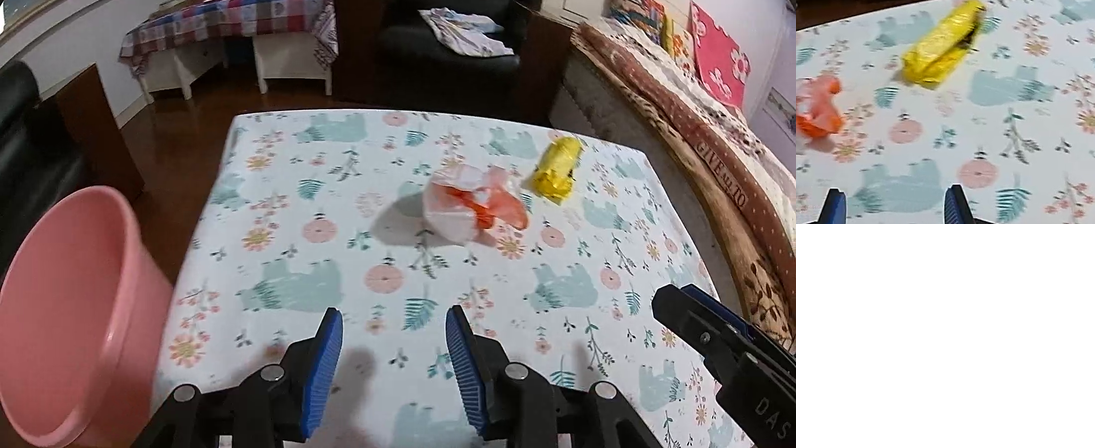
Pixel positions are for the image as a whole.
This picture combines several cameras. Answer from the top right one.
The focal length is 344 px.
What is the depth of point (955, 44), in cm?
27.6
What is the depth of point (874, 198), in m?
0.212
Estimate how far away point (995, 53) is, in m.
0.270
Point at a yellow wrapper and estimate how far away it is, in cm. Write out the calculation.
Pixel: (943, 46)
Edge pixels: (931, 29), (961, 61)
Size in pixels = √((961 - 931)² + (61 - 29)²) = 44 px
True size ≈ 3.5 cm
Distance from the camera = focal length × true size / size in pixels = 344 × 3.5 / 44 = 27.4 cm
